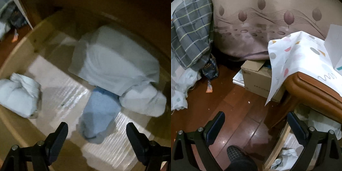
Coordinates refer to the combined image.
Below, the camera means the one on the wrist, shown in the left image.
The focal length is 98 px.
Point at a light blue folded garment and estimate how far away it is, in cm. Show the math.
Pixel: (100, 112)
Edges: (83, 110), (113, 122)
Size in pixels = sqrt((113 - 83)^2 + (122 - 110)^2) = 32 px
True size ≈ 5.7 cm
Depth = focal length * true size / size in pixels = 98 * 5.7 / 32 = 17.5 cm
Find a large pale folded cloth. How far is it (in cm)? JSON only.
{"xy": [114, 63], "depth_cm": 13.9}
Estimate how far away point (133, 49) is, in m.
0.13
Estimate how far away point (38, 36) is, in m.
0.15
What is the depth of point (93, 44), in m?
0.15
